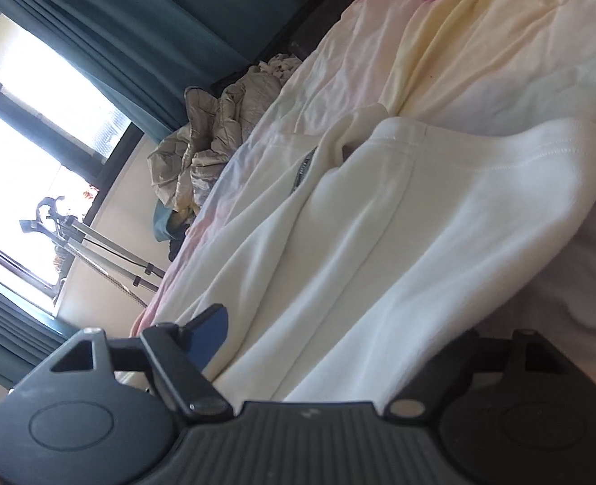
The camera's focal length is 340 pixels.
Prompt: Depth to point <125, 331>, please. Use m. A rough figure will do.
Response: about 1.70 meters

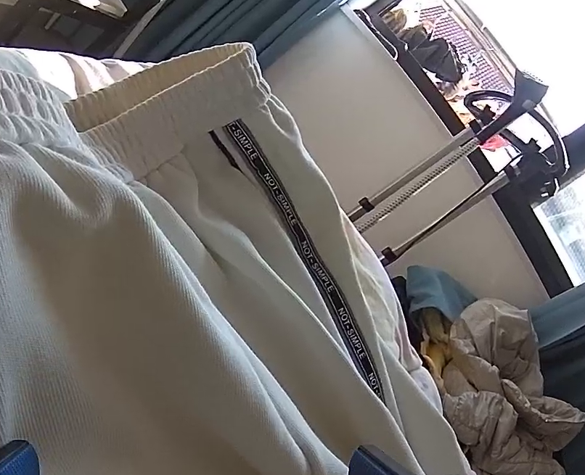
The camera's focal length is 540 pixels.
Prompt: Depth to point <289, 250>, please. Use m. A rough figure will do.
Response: about 0.35 meters

